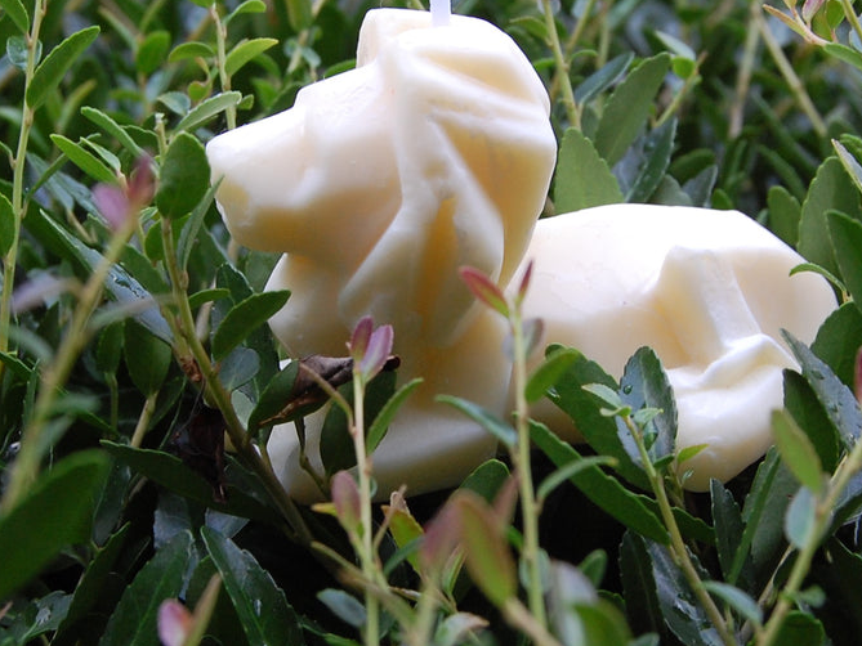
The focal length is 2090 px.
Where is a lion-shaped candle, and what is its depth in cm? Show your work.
Location: (476, 206)
Opposite edges: (224, 134), (777, 385)
Apparent size = √((777 − 224)² + (385 − 134)²) = 607 px
Real size ≈ 8.7 cm
Depth = focal length × real size / apparent size = 2090 × 8.7 / 607 = 30.0 cm
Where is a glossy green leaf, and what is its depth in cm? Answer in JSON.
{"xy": [264, 617], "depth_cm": 29.2}
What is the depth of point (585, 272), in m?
0.315
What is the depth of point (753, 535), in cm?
29.5
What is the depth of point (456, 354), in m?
0.308
